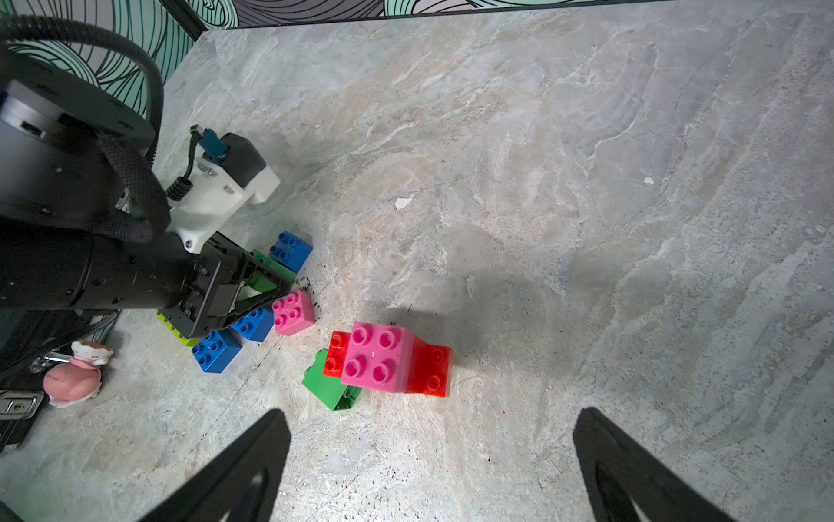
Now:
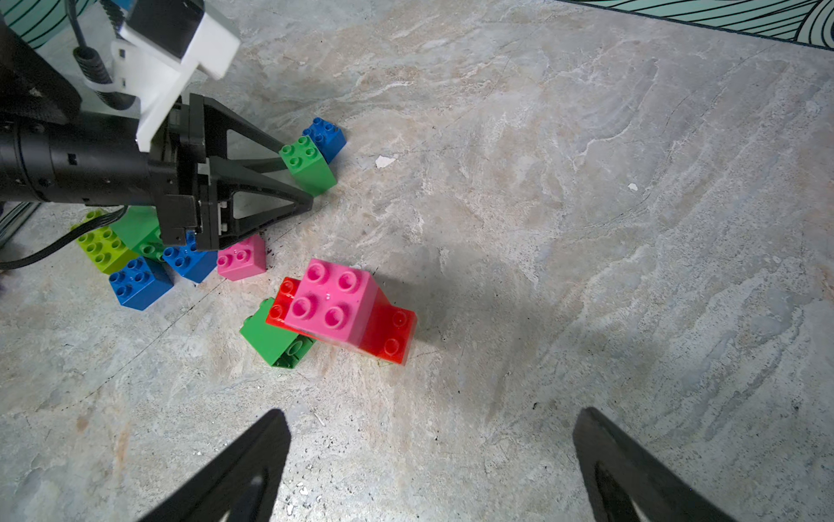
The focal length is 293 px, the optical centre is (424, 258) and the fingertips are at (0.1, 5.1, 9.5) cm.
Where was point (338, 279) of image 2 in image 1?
[379, 338]
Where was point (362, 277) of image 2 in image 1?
[399, 333]
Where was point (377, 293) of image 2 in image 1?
[414, 339]
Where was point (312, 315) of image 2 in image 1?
[362, 373]
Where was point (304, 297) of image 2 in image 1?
[353, 359]
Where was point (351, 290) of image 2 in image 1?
[391, 347]
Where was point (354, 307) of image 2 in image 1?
[396, 361]
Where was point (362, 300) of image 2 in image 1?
[402, 352]
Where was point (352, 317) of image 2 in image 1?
[396, 370]
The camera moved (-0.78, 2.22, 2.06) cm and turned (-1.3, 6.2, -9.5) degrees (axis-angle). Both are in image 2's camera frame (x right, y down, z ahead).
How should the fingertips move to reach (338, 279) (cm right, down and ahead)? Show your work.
Same point in image 1: (379, 338)
Lens distortion: small, but non-square pixels can throw off triangulation
Estimated depth ≈ 13.6 cm
Right of the camera = (x - centre x) × depth / focal length = (338 - 424) × 13.6 / 293 = -4.0 cm
Down from the camera = (y - centre y) × depth / focal length = (279 - 258) × 13.6 / 293 = 1.0 cm
From the fingertips = (right, down, depth) - fingertips = (-4.0, 1.0, 13.6) - (0.1, 5.1, 9.5) = (-4.1, -4.1, 4.1) cm
If I closed now, would that point be between the fingertips? no
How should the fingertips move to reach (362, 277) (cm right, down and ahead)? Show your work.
Same point in image 1: (399, 333)
Lens distortion: small, but non-square pixels can throw off triangulation
Estimated depth ≈ 14.1 cm
Right of the camera = (x - centre x) × depth / focal length = (362 - 424) × 14.1 / 293 = -3.0 cm
Down from the camera = (y - centre y) × depth / focal length = (277 - 258) × 14.1 / 293 = 0.9 cm
From the fingertips = (right, down, depth) - fingertips = (-3.0, 0.9, 14.1) - (0.1, 5.1, 9.5) = (-3.1, -4.2, 4.6) cm
If I closed now, would that point be between the fingertips? no
